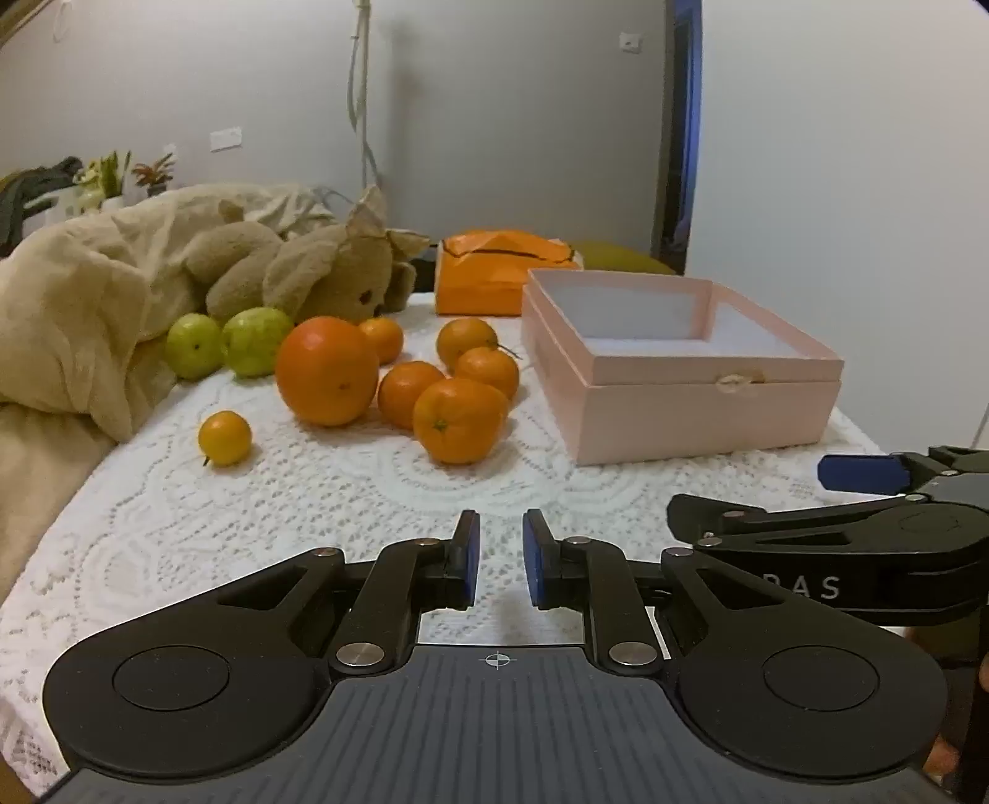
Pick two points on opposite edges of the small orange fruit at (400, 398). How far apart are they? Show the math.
True size ≈ 4.5 cm
Opposite edges: (386, 421), (425, 361)
Apparent size = sqrt((425 - 386)^2 + (421 - 361)^2) = 72 px
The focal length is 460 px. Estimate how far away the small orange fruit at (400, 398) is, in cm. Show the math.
Depth = focal length * true size / apparent size = 460 * 4.5 / 72 = 28.8 cm
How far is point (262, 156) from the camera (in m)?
1.596
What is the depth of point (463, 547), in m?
0.105
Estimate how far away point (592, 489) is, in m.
0.242
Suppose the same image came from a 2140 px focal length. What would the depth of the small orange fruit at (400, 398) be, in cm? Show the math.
Depth = focal length * true size / apparent size = 2140 * 4.5 / 72 = 133.8 cm
